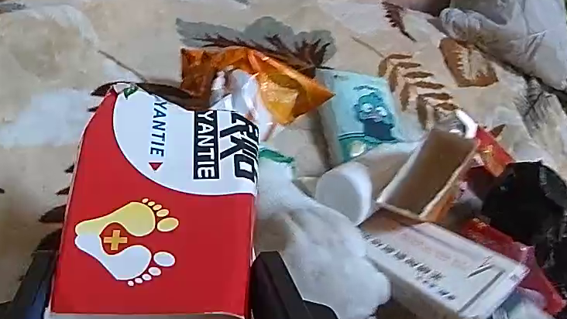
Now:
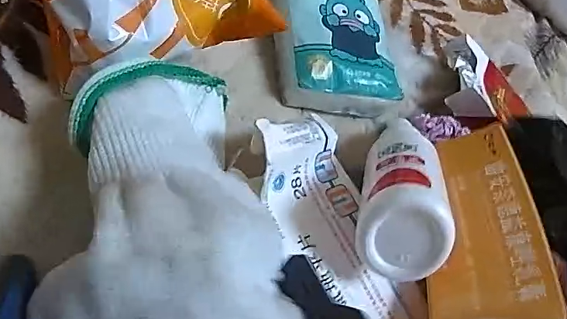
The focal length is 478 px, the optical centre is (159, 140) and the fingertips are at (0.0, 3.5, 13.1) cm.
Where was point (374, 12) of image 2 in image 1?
[389, 106]
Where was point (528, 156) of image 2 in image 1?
[522, 187]
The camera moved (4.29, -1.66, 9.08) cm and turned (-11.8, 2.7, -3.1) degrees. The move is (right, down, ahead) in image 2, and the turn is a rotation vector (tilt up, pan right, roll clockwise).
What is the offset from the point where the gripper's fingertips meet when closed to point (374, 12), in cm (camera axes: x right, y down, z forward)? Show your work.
Match in image 1: (389, 106)
Lens distortion: too large to triangulate
Depth by eye ≈ 20.4 cm
Right of the camera ≈ 10.2 cm
Down from the camera ≈ -6.0 cm
From the fingertips = (right, down, depth) - fingertips = (10.2, -6.0, 20.4) - (0.0, 3.5, 13.1) = (10.2, -9.5, 7.3) cm
Between the fingers? no
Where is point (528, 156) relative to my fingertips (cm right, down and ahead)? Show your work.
Match in image 1: (522, 187)
Lens distortion: too large to triangulate
Depth by eye ≈ 16.7 cm
Right of the camera ≈ 16.6 cm
Down from the camera ≈ 0.7 cm
From the fingertips = (right, down, depth) - fingertips = (16.6, 0.7, 16.7) - (0.0, 3.5, 13.1) = (16.6, -2.8, 3.6) cm
Between the fingers? no
